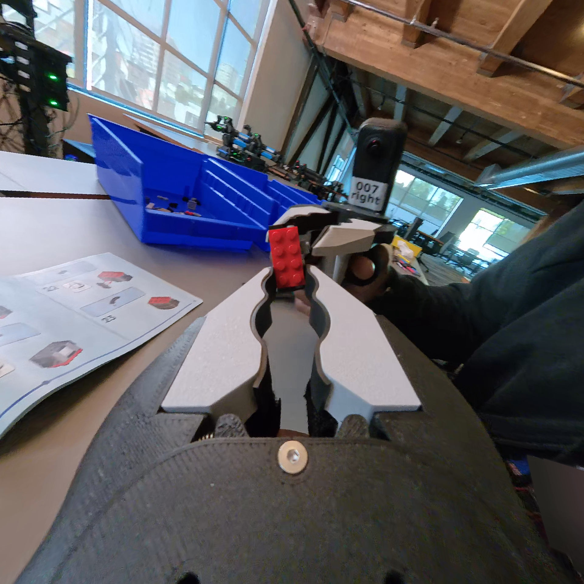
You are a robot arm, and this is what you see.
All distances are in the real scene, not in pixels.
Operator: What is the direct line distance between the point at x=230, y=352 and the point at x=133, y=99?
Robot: 357.5 centimetres.
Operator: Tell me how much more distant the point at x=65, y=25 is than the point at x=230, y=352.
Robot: 179.4 centimetres.
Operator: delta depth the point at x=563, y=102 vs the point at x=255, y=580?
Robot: 329.5 centimetres.
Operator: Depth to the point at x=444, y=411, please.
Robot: 6.2 centimetres.
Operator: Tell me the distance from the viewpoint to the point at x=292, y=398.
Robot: 22.2 centimetres.
